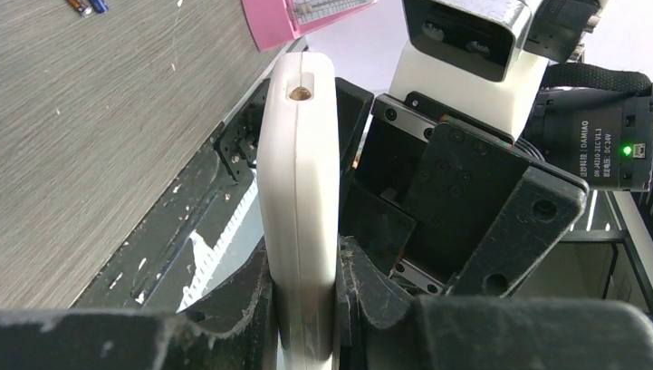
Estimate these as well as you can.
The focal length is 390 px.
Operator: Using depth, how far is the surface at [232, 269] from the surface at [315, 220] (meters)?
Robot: 0.488 m
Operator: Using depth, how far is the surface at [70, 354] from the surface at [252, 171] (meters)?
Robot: 0.568 m
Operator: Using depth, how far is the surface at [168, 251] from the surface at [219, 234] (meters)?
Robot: 0.094 m
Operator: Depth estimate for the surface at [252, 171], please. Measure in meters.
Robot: 0.590 m
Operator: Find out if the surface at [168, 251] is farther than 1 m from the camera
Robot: nope
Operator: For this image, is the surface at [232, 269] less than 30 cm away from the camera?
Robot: nope
